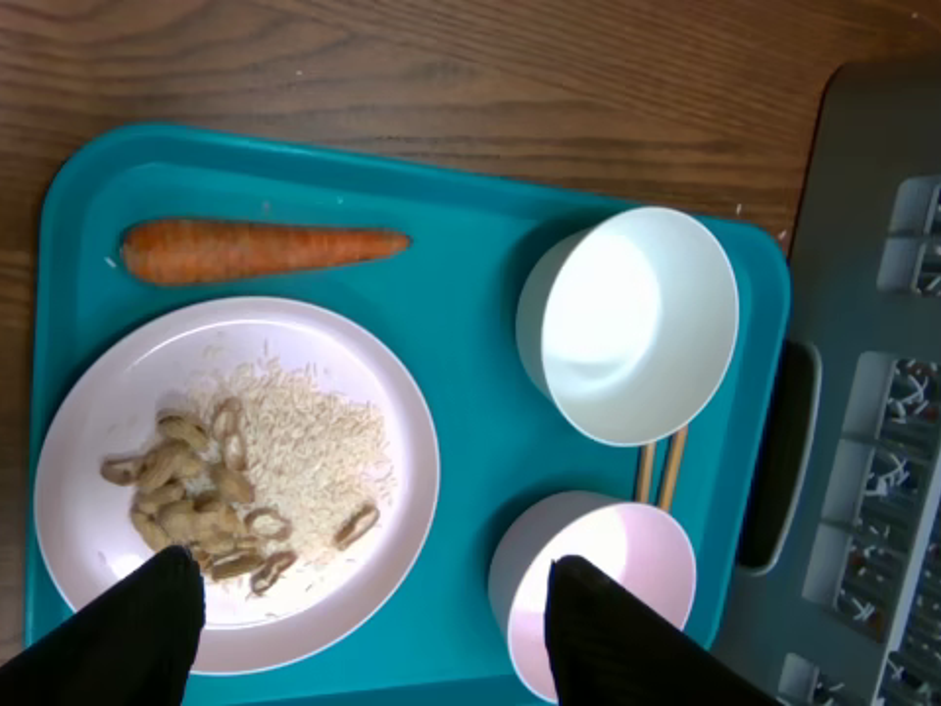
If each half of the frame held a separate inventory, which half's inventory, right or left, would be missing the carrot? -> right
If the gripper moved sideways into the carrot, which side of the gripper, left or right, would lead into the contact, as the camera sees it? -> left
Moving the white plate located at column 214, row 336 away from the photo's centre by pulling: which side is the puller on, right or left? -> left
